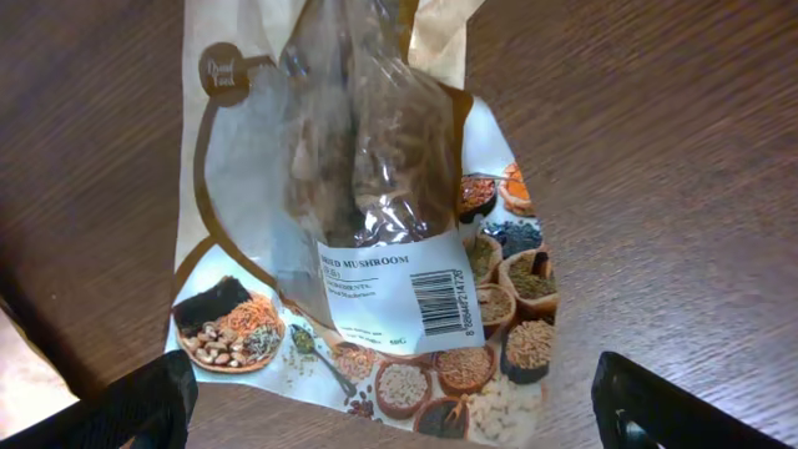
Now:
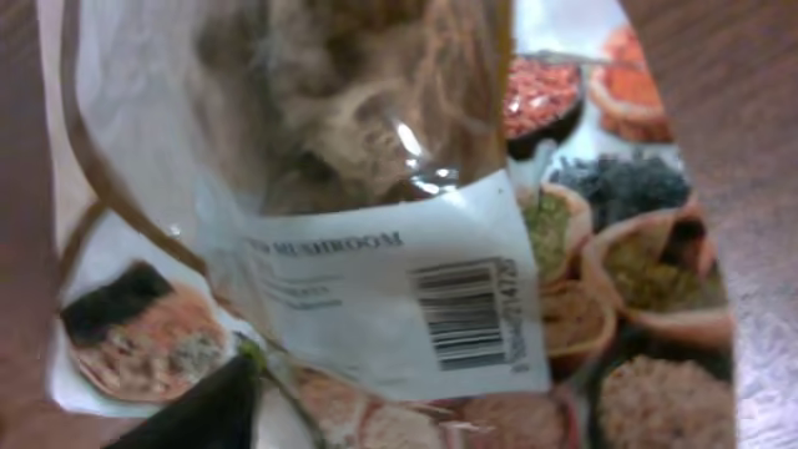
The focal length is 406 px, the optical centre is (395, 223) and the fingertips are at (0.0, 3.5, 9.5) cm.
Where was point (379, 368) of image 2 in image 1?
[393, 333]
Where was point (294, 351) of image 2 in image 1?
[340, 328]
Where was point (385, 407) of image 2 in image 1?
[392, 364]
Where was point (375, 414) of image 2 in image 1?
[386, 370]
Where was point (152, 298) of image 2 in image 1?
[235, 302]
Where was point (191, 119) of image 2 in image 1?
[292, 192]
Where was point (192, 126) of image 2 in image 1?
[292, 195]
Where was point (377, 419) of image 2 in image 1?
[387, 373]
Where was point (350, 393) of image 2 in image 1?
[370, 358]
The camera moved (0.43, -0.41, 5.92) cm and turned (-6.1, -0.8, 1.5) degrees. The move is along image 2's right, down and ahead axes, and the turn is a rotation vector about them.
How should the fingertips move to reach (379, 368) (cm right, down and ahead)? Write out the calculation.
Same point in image 1: (393, 333)
Lens distortion: small
Without the rotation = (393, 333) rotated by (6.1, 0.8, -1.5) degrees = (401, 288)
Shift in y = 288 − 368 = -80 px
Pixels from centre = 288 − 223 = 65 px
Depth = (focal length × move down − pixels from centre × move ahead) ÷ shift = (406 × (-0.41) − 65 × 5.92) ÷ (-80) = (-166.46 − 384.8) ÷ (-80) = -551.26 ÷ (-80) = 6.9 cm
Right of the camera = (x − centre x) × depth ÷ focal length = (379 − 395) × 6.9 ÷ 406 = -0.3 cm
Down from the camera = (y − centre y) × depth ÷ focal length = (368 − 223) × 6.9 ÷ 406 = 2.5 cm
From the fingertips = (right, down, depth) − fingertips = (-0.3, 2.5, 6.9) − (0.0, 3.5, 9.5) = (-0.3, -1.0, -2.6) cm
Is that point where the fingertips would close? no
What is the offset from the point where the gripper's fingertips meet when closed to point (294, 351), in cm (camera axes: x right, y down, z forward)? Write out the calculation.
Same point in image 1: (340, 328)
Lens distortion: small
Without the rotation = (340, 328) rotated by (6.1, 0.8, -1.5) degrees = (349, 284)
Shift in y = 284 − 351 = -67 px
Pixels from centre = 284 − 223 = 61 px
Depth = (focal length × move down − pixels from centre × move ahead) ÷ shift = (406 × (-0.41) − 61 × 5.92) ÷ (-67) = (-166.46 − 361.12) ÷ (-67) = -527.58 ÷ (-67) = 7.9 cm
Right of the camera = (x − centre x) × depth ÷ focal length = (294 − 395) × 7.9 ÷ 406 = -2.0 cm
Down from the camera = (y − centre y) × depth ÷ focal length = (351 − 223) × 7.9 ÷ 406 = 2.5 cm
From the fingertips = (right, down, depth) − fingertips = (-2.0, 2.5, 7.9) − (0.0, 3.5, 9.5) = (-2.0, -1.0, -1.6) cm
Is that point where the fingertips would close? maybe
